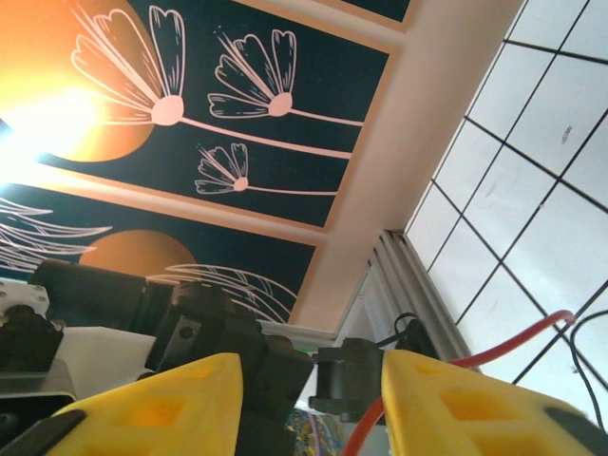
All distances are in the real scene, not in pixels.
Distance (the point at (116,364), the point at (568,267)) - 35.1 centimetres
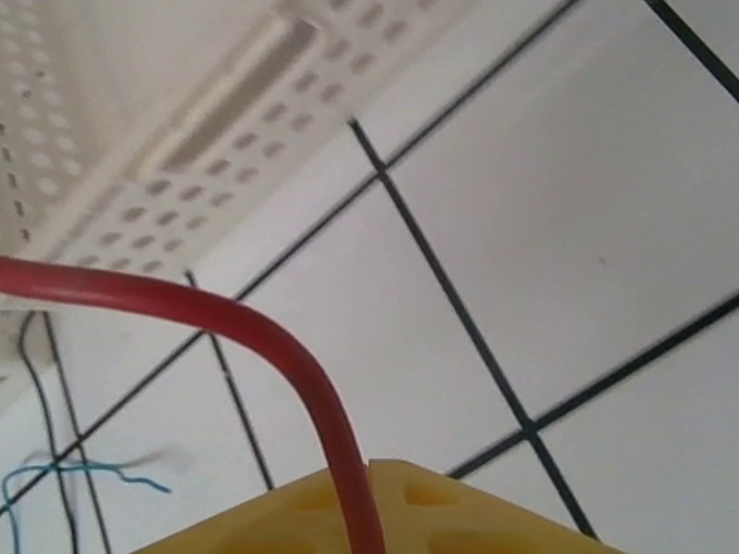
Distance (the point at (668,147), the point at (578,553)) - 15.7 centimetres
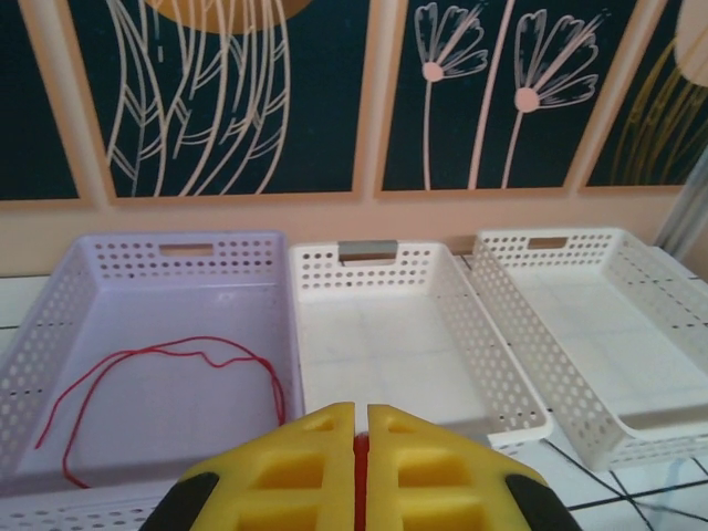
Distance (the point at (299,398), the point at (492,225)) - 47.9 centimetres
